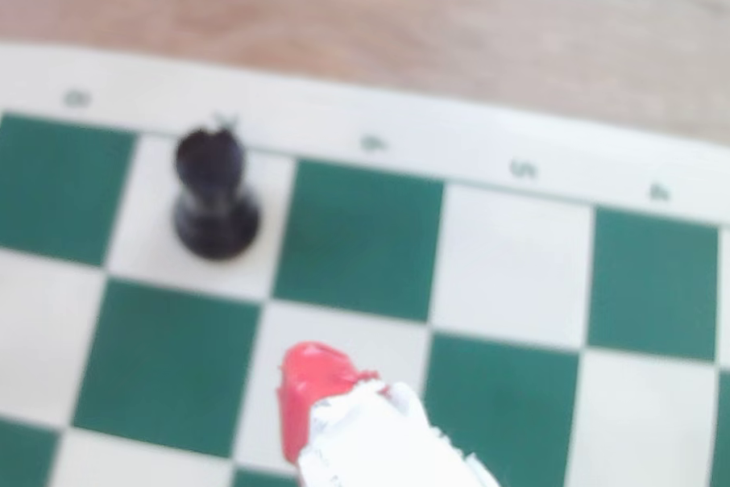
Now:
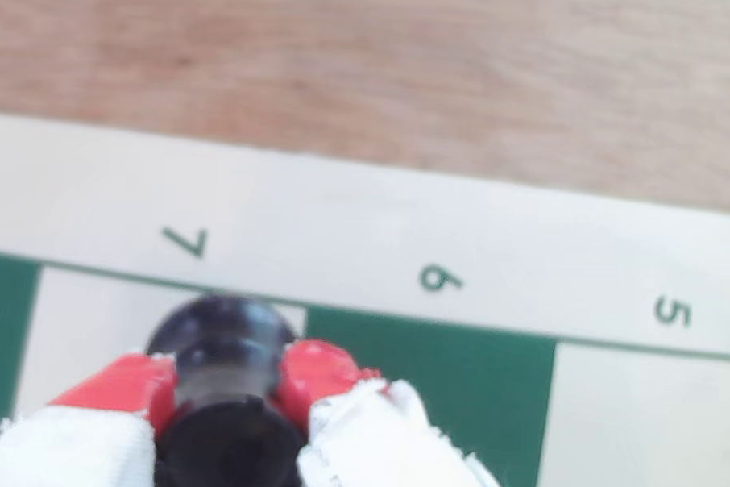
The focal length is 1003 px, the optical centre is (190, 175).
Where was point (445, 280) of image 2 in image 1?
[376, 145]
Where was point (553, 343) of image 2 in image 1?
[443, 183]
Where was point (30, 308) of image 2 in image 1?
[132, 157]
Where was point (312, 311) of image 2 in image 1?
[297, 161]
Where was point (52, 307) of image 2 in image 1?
[146, 157]
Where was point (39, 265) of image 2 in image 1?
[139, 135]
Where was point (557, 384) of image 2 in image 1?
[447, 206]
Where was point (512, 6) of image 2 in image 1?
[423, 0]
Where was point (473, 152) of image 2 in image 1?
[395, 78]
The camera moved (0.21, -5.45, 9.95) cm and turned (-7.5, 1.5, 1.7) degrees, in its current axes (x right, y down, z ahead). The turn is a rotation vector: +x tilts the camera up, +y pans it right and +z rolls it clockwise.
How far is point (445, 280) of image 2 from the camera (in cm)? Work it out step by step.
Same point in image 1: (376, 145)
Lens distortion: too large to triangulate
Depth by eye ≈ 13.7 cm
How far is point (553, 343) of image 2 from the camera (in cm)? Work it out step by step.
Same point in image 1: (443, 183)
Lens distortion: too large to triangulate
Depth by eye ≈ 13.3 cm
